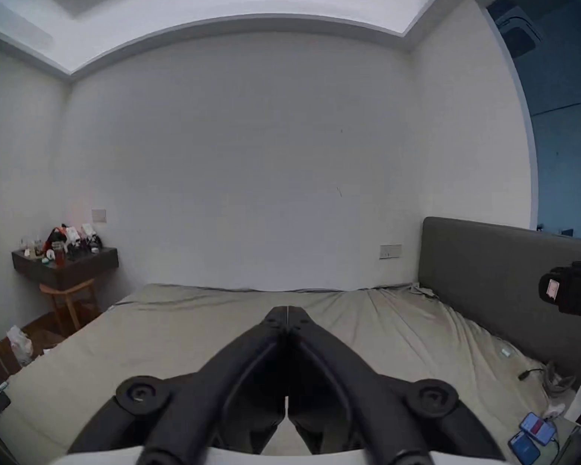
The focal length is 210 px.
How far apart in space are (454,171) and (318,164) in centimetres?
87.6

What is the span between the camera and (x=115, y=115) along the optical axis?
1108 mm

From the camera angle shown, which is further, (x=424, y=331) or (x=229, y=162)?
(x=229, y=162)

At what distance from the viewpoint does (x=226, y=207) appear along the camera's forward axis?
1272 millimetres

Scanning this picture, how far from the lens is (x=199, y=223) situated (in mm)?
1279

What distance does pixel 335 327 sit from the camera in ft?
3.12

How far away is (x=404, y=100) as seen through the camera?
1.20 meters

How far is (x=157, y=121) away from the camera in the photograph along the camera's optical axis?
45.32 inches

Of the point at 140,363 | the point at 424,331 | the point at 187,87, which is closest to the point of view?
the point at 140,363

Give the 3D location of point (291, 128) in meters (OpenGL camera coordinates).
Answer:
(0.009, 0.647, -1.215)

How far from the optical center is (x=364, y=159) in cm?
126.5

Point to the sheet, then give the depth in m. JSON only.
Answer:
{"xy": [182, 322], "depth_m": 0.916}

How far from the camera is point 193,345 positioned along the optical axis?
2.488ft

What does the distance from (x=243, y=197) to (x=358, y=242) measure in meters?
0.79

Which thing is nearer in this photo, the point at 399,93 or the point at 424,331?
the point at 424,331

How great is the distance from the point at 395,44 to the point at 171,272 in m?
2.44

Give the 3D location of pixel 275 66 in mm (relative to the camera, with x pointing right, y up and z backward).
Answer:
(-98, 1113, -1136)

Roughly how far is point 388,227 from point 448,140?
722 mm
